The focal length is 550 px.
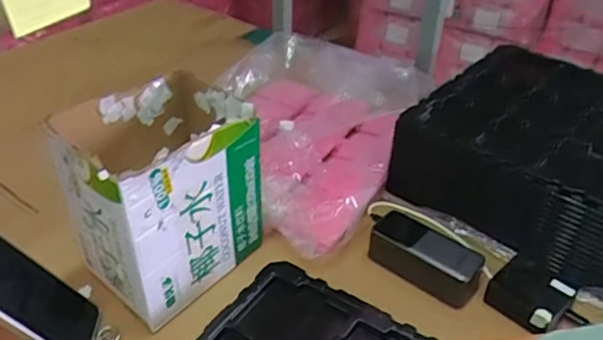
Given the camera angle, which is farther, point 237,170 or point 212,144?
point 237,170

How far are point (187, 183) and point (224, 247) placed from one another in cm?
12.6

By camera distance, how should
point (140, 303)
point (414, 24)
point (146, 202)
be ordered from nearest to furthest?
point (146, 202)
point (140, 303)
point (414, 24)

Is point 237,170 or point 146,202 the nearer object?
point 146,202

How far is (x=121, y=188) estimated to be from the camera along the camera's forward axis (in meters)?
0.48

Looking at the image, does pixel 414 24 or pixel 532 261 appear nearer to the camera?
pixel 532 261

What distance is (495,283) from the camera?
0.65m

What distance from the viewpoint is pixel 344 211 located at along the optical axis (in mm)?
662

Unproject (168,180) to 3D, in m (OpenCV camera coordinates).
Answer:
(-0.128, 0.010, 0.529)

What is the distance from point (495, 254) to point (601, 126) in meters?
0.25

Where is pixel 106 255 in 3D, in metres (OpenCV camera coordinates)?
(-0.209, 0.091, 0.589)

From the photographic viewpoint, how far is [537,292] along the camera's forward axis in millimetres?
624

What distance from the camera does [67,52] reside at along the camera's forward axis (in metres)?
1.15

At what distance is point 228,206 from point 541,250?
376 mm

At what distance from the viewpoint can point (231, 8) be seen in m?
2.30

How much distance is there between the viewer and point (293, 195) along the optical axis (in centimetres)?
69.5

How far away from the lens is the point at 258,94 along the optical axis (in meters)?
0.95

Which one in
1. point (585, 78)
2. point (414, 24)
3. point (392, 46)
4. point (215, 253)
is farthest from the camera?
point (392, 46)

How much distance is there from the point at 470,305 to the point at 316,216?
0.21 meters

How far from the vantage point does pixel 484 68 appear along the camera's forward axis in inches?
35.92

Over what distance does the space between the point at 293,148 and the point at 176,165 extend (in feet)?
0.57

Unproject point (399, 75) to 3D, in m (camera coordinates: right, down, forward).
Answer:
(0.162, -0.155, 0.911)

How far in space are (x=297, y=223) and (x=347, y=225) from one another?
2.82 inches
